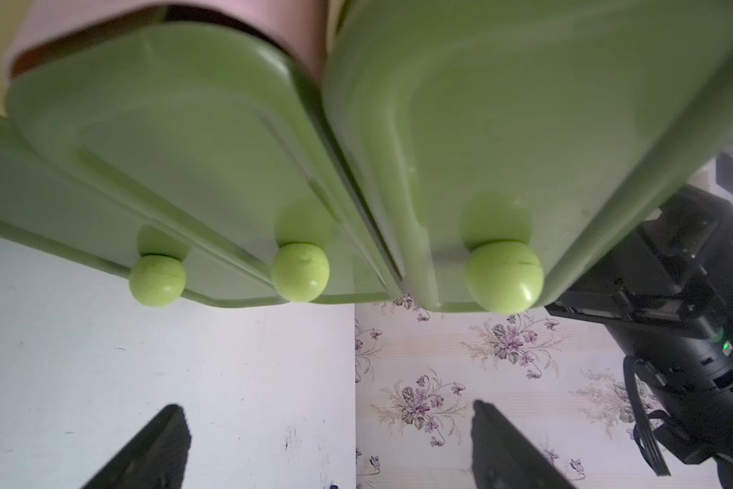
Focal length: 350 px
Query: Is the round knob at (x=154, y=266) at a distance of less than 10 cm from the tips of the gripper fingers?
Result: Yes
